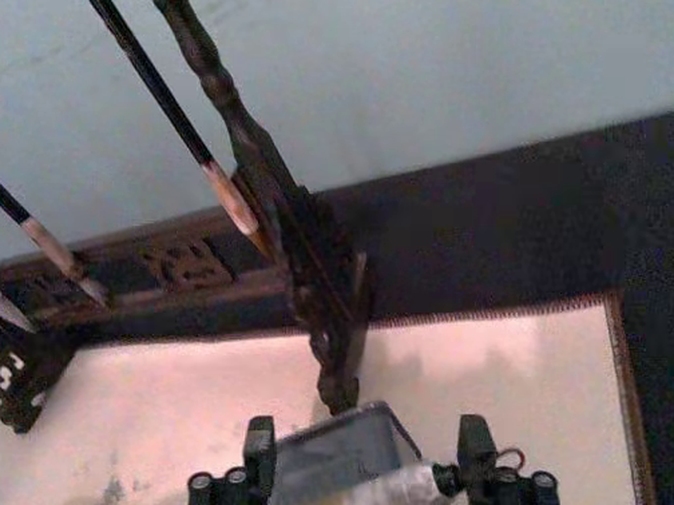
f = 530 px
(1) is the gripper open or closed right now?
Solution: The gripper is open, with its two fingers spread apart.
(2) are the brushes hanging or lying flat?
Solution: hanging, tips down
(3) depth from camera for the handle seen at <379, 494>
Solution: Approximately 160mm
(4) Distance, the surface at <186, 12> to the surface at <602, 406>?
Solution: Approximately 227mm
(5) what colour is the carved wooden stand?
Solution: dark brown
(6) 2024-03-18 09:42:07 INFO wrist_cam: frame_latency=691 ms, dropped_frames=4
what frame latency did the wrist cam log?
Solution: The logged frame latency was 691 ms.
